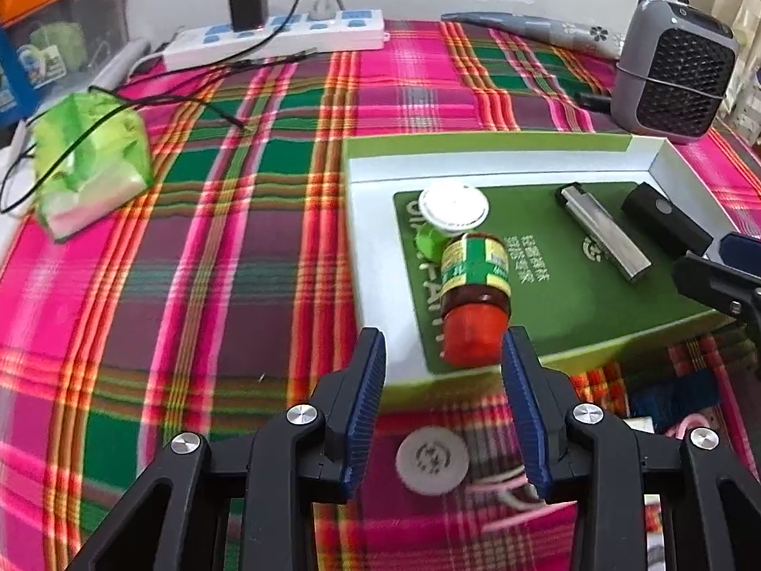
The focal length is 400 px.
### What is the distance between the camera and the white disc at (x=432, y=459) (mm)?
That's 128 millimeters.

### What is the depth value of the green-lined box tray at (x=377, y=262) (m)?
Roughly 0.204 meters from the viewpoint.

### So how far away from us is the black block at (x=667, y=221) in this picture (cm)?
About 22.2 centimeters from the camera.

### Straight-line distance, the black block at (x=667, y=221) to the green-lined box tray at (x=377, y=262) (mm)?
Looks like 179 millimeters.

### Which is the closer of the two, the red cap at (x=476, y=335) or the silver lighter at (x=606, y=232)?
The red cap, by the look of it.

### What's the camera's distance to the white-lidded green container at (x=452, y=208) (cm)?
Approximately 19.1 centimeters.

